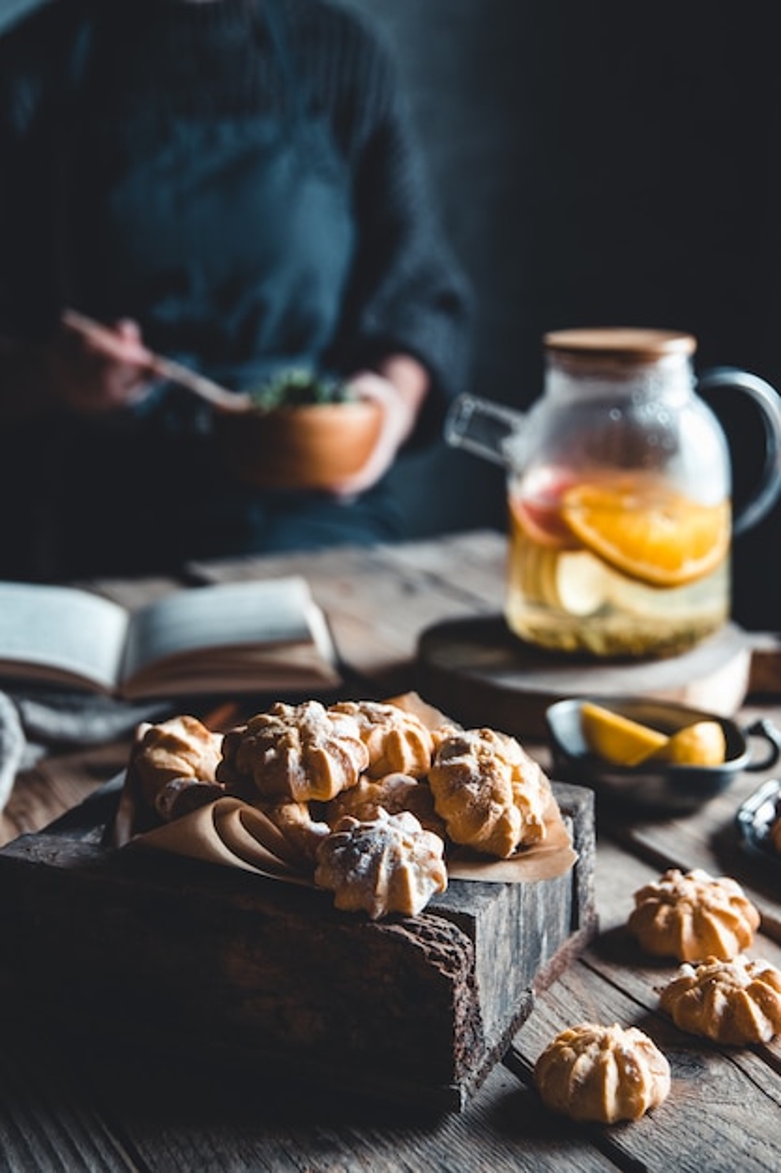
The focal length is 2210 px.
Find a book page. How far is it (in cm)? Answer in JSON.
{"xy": [225, 623], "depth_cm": 136.6}
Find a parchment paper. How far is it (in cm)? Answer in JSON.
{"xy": [276, 862], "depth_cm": 96.1}
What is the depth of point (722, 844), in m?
1.162
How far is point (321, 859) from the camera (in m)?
0.948
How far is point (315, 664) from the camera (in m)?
1.330
